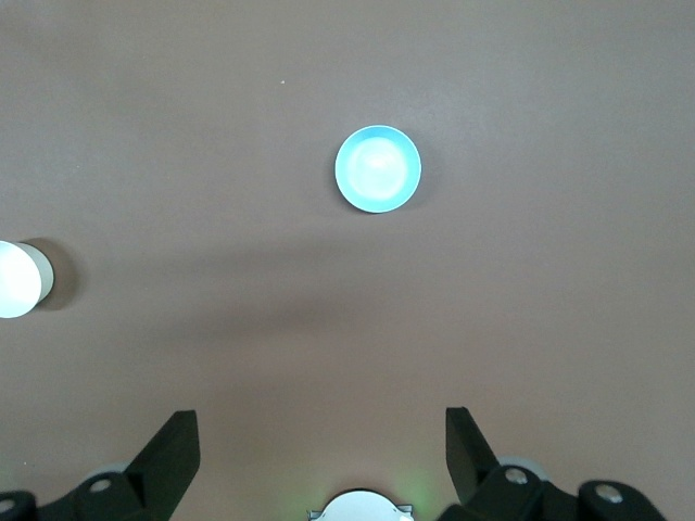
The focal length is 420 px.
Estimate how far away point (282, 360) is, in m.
0.691
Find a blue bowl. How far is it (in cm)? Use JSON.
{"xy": [377, 162], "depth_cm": 61.8}
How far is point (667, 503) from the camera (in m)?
0.727
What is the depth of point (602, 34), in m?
0.583
